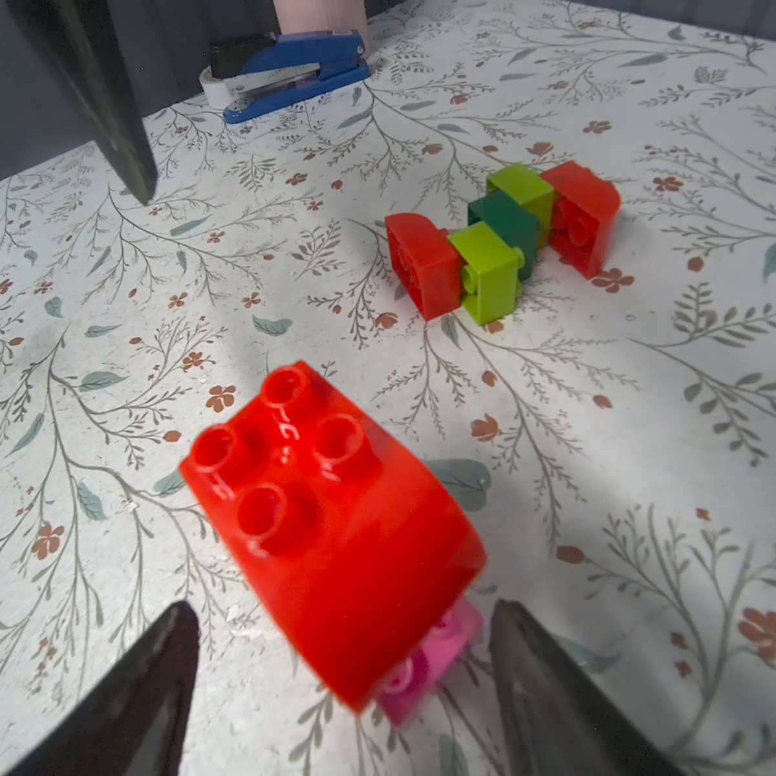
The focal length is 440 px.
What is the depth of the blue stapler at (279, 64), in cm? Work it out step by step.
True span ≈ 17.5 cm
Edge pixels: (203, 90), (360, 38)
Span in the image = √((360 - 203)² + (90 - 38)²) = 165 px
Depth = focal length · true span / span in the image = 440 · 17.5 / 165 = 46.7 cm
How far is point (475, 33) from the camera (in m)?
0.443
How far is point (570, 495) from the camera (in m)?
0.157
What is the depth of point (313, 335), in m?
0.236
